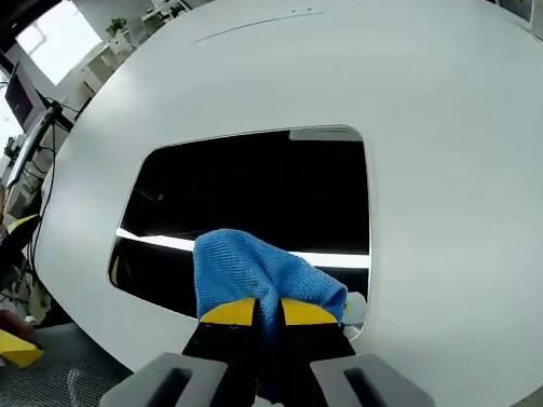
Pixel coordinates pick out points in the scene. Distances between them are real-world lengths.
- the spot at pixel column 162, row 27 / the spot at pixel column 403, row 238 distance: 125 centimetres
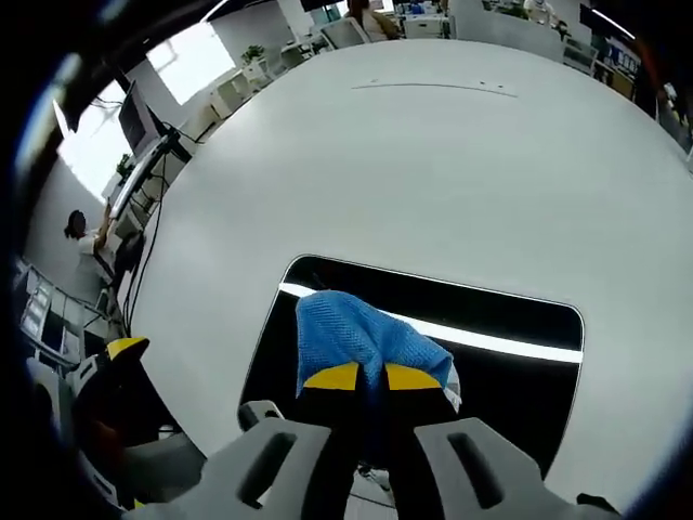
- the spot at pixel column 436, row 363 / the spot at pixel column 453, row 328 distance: 3 centimetres
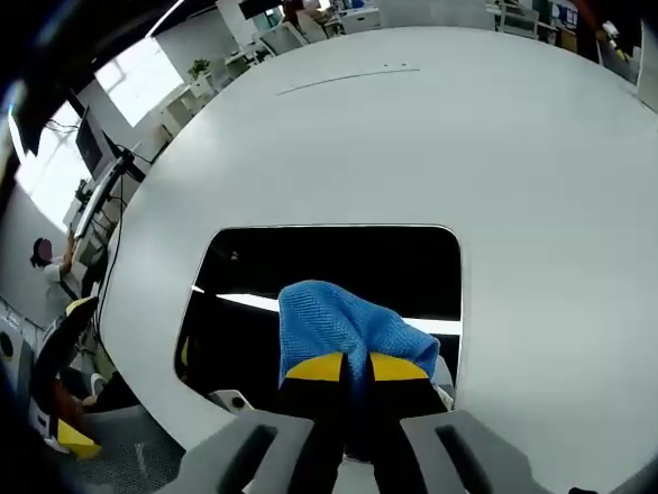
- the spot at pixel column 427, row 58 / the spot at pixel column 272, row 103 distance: 33 centimetres
